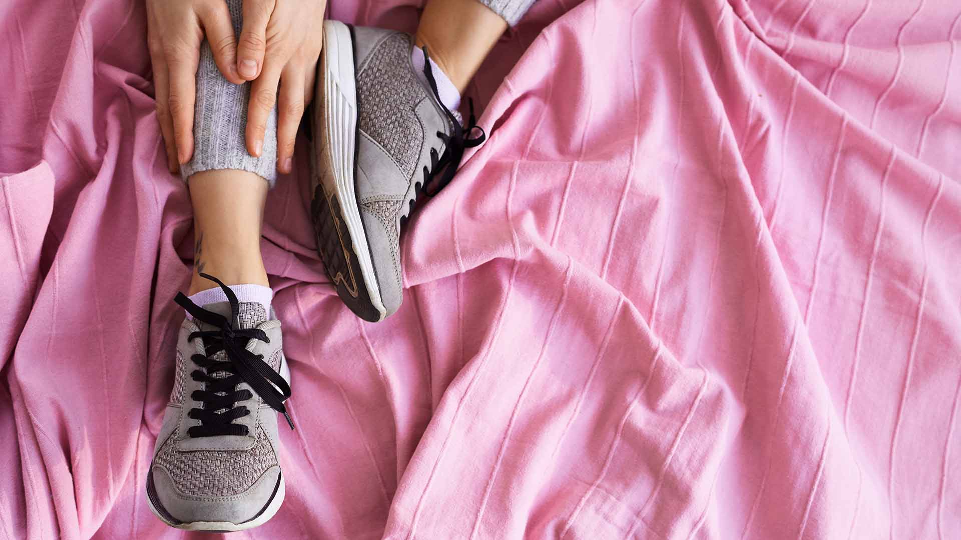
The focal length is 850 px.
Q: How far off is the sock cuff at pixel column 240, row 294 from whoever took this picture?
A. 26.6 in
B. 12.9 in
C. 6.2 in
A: A.
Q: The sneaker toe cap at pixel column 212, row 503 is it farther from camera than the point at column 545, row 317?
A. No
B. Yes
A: A.
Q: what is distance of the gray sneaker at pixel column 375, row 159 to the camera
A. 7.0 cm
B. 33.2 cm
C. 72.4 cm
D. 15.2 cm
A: C.
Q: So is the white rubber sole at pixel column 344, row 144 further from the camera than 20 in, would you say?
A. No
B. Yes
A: B.
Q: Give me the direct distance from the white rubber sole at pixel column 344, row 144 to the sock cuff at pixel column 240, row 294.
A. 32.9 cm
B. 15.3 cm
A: B.
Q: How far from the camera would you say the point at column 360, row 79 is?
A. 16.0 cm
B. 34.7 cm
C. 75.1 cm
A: C.
